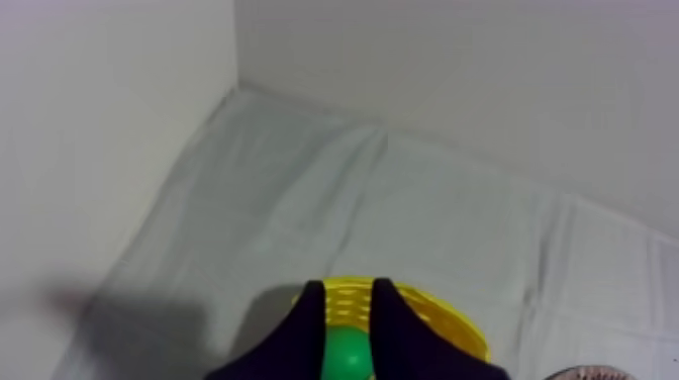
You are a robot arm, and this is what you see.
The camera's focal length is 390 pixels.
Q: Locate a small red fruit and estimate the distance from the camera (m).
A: Not in this picture
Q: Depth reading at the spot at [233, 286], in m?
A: About 0.445 m
